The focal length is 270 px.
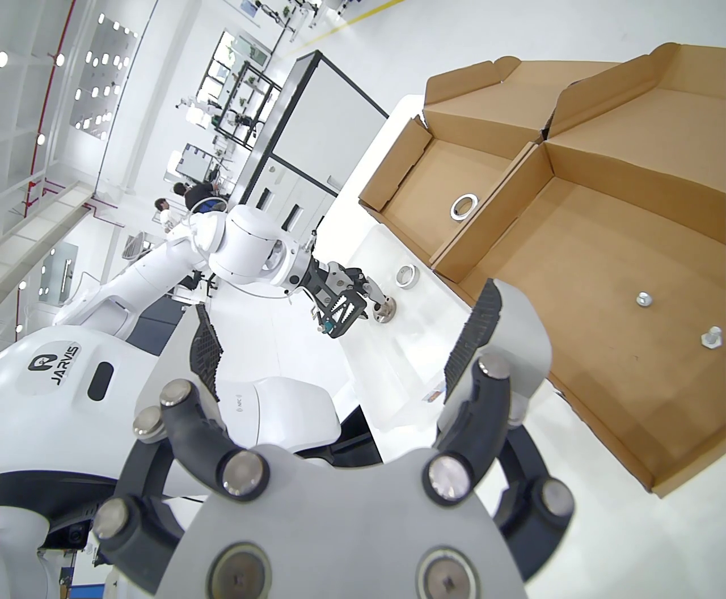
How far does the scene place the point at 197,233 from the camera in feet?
1.36

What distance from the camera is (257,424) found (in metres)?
0.52

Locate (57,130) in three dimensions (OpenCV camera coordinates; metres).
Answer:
(-4.981, -2.802, 4.328)

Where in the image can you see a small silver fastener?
[644,298]

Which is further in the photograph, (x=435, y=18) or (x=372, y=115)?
(x=435, y=18)

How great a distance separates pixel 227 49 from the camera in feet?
15.01

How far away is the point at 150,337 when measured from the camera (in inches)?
146.12

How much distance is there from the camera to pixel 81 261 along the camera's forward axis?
197.36 inches

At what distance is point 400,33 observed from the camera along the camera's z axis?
2438mm

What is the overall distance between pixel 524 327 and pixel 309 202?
1.12 meters

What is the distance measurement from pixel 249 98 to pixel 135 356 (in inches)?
202.62

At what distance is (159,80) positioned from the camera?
4490mm

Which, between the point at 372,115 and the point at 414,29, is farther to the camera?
the point at 414,29

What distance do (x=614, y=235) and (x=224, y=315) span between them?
4733mm

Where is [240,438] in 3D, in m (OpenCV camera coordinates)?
(-0.194, 0.268, 0.492)

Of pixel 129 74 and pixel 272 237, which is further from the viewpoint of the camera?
pixel 129 74

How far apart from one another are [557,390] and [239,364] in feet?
11.26

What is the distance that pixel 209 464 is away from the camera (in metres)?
0.06
